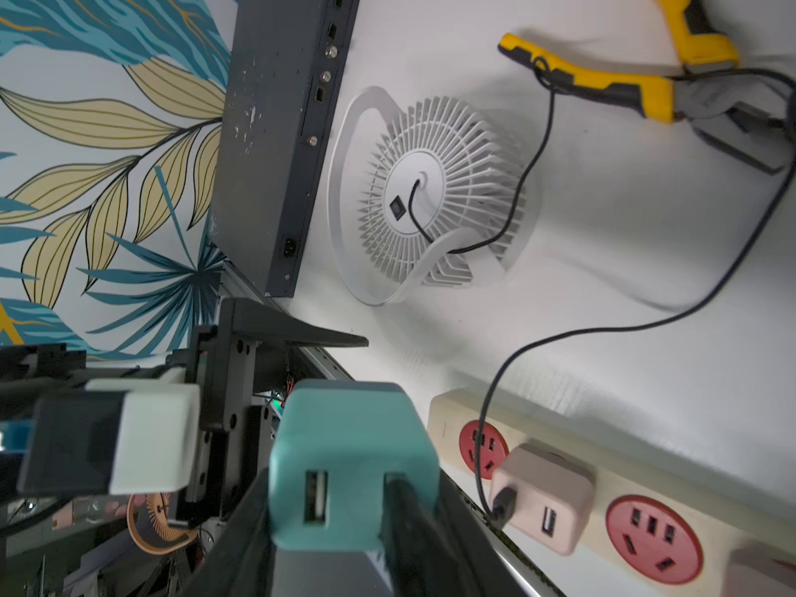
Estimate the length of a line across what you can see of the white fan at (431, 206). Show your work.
True span ≈ 12.7 cm
Edge pixels: (413, 106), (446, 286)
Span in the image = √((446 - 413)² + (286 - 106)²) = 183 px
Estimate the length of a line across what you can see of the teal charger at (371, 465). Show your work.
True span ≈ 3.7 cm
Edge pixels: (270, 464), (439, 467)
Span in the image = √((439 - 270)² + (467 - 464)²) = 169 px
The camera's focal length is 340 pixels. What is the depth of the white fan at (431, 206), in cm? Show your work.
Distance from the camera = focal length · true span / span in the image = 340 · 12.7 / 183 = 23.6 cm
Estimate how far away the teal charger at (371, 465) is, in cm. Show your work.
Distance from the camera = focal length · true span / span in the image = 340 · 3.7 / 169 = 7.4 cm
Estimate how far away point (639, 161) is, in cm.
19.6
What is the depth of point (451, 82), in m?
0.293
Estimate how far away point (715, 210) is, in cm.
17.2
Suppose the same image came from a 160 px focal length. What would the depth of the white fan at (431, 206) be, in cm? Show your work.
Distance from the camera = focal length · true span / span in the image = 160 · 12.7 / 183 = 11.1 cm
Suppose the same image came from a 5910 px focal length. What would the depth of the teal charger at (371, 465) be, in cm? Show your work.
Distance from the camera = focal length · true span / span in the image = 5910 · 3.7 / 169 = 129.4 cm
